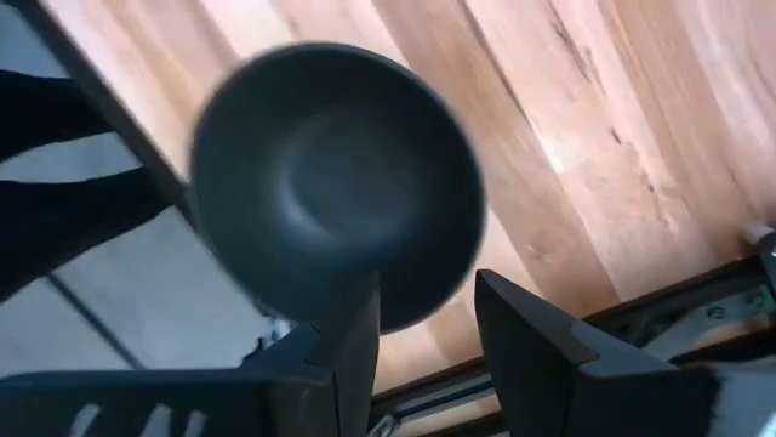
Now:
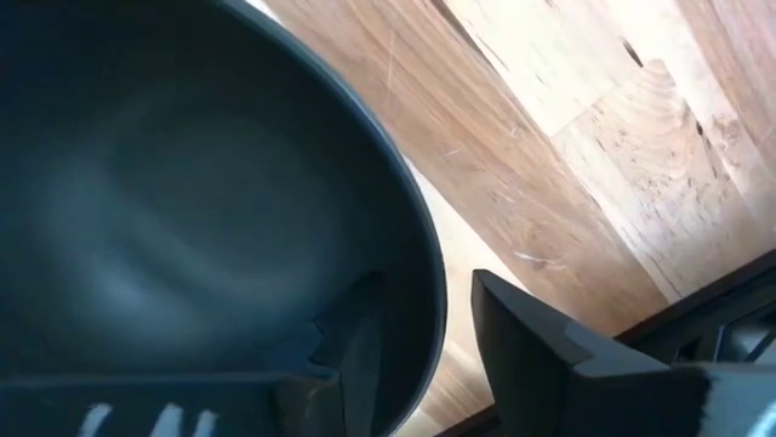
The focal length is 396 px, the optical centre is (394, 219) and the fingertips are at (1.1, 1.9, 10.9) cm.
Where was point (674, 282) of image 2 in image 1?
[626, 287]
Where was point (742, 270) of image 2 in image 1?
[670, 287]
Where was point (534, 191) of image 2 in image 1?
[542, 206]
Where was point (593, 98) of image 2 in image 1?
[588, 157]
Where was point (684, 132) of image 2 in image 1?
[641, 188]
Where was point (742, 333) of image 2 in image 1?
[657, 324]
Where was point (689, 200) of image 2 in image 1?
[641, 232]
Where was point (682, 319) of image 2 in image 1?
[623, 312]
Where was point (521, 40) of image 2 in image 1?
[550, 115]
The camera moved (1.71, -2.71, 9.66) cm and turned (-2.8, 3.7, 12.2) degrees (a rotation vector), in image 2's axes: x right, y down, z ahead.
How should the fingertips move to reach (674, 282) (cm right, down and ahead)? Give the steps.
In image 1: (626, 287)
Lens distortion: small
Without the rotation = (626, 287) rotated by (2.8, -3.7, -12.2) degrees = (599, 220)
Parallax in x = 599 - 674 = -75 px
Pixels from centre = 599 - 394 = 205 px
Depth = (focal length · move right - pixels from centre · move ahead) / parallax = (396 · 1.71 - 205 · 9.66) / (-75) = (677.16 - 1980.3) / (-75) = -1303.14 / (-75) = 17.4 cm
Right of the camera ≈ 12.5 cm
Down from the camera ≈ 2.8 cm
From the fingertips = (right, down, depth) - fingertips = (12.5, 2.8, 17.4) - (1.1, 1.9, 10.9) = (11.4, 0.9, 6.5) cm
If I closed now, would that point be between the fingertips? no
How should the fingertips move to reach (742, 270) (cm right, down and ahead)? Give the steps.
In image 1: (670, 287)
Lens distortion: small
Without the rotation = (670, 287) rotated by (2.8, -3.7, -12.2) degrees = (638, 211)
Parallax in x = 638 - 742 = -104 px
Pixels from centre = 638 - 394 = 244 px
Depth = (focal length · move right - pixels from centre · move ahead) / parallax = (396 · 1.71 - 244 · 9.66) / (-104) = (677.16 - 2357.04) / (-104) = -1679.88 / (-104) = 16.2 cm
Right of the camera ≈ 14.4 cm
Down from the camera ≈ 2.1 cm
From the fingertips = (right, down, depth) - fingertips = (14.4, 2.1, 16.2) - (1.1, 1.9, 10.9) = (13.3, 0.2, 5.3) cm
If I closed now, would that point be between the fingertips? no
